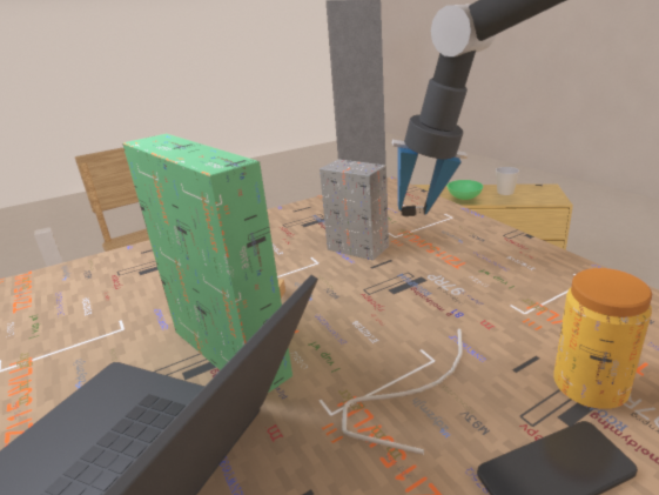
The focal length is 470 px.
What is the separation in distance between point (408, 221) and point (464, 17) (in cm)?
47.6

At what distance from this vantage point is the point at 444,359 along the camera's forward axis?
1.948ft

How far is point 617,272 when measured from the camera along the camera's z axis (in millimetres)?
484

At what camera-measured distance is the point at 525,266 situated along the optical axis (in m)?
0.775

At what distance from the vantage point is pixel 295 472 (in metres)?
0.474

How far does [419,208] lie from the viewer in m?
0.752

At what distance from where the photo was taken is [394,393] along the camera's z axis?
54.6 centimetres

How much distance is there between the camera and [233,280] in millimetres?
491

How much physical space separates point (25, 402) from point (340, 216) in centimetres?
50.8

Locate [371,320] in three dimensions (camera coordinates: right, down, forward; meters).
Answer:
(0.063, 0.105, 0.683)

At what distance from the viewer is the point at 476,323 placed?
25.61 inches

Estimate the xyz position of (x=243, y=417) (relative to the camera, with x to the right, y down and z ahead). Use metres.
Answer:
(-0.083, 0.167, 0.477)

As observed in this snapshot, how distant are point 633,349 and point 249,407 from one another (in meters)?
0.391
